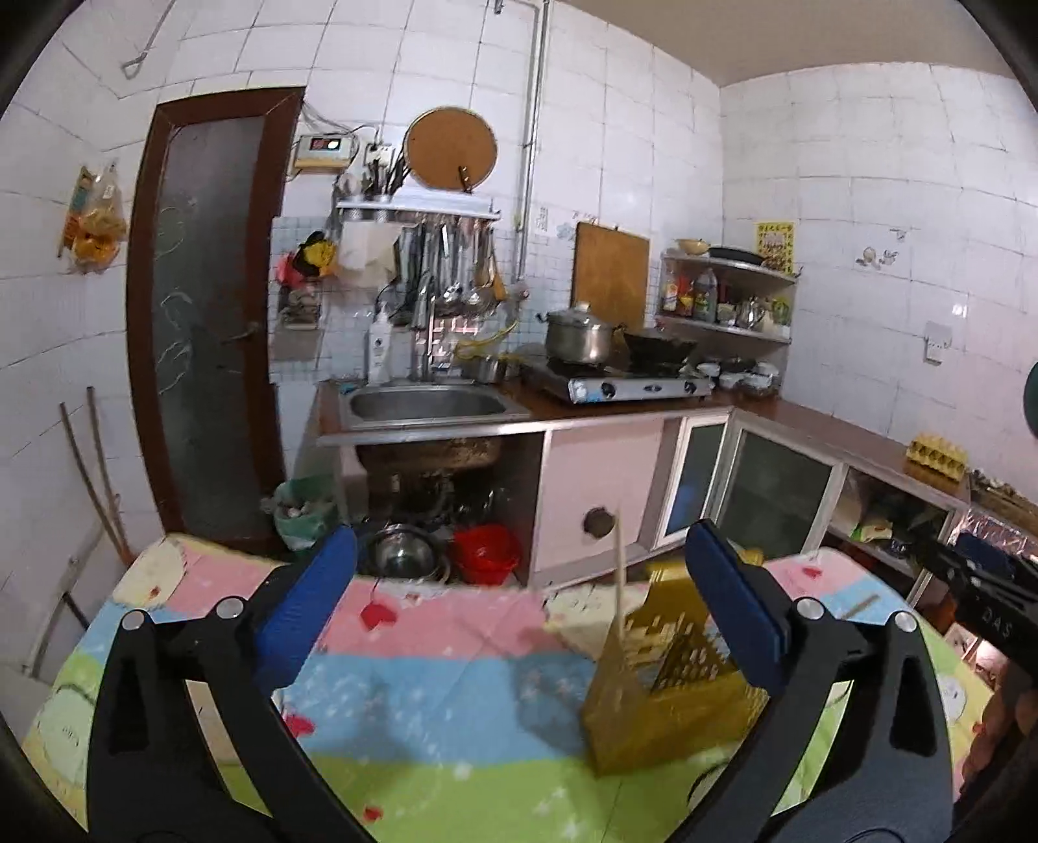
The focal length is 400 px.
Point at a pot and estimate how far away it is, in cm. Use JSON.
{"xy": [577, 336], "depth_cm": 131.5}
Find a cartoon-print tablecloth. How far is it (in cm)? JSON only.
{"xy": [401, 700], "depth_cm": 27.1}
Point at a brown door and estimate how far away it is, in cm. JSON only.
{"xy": [207, 310], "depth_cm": 108.3}
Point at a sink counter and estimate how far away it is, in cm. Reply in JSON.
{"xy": [429, 406], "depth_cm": 117.0}
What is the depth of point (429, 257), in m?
1.306
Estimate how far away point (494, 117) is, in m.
1.300
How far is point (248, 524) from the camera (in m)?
1.351
